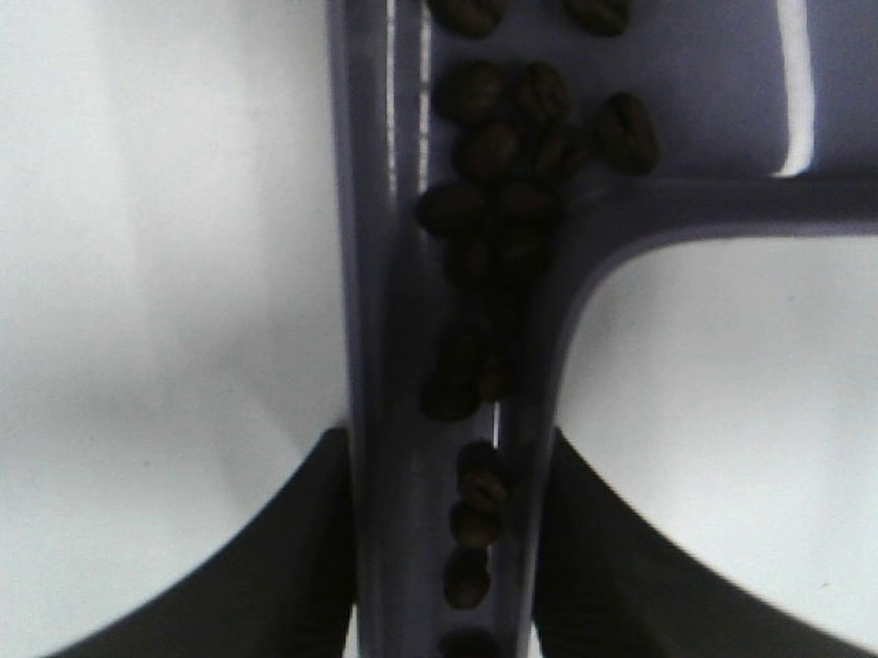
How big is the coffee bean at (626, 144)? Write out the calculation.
Actual size ≈ 1.2 cm
Opposite edges: (611, 98), (636, 174)
Apparent size = √((636 - 611)² + (174 - 98)²) = 80 px
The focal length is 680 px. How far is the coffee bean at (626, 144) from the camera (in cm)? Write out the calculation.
Depth = focal length · actual size / apparent size = 680 · 1.2 / 80 = 10.2 cm
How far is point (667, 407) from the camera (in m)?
0.135
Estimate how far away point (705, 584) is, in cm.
7.2
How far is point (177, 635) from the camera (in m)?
0.063
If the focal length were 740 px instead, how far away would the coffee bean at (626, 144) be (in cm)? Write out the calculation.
Depth = focal length · actual size / apparent size = 740 · 1.2 / 80 = 11.1 cm
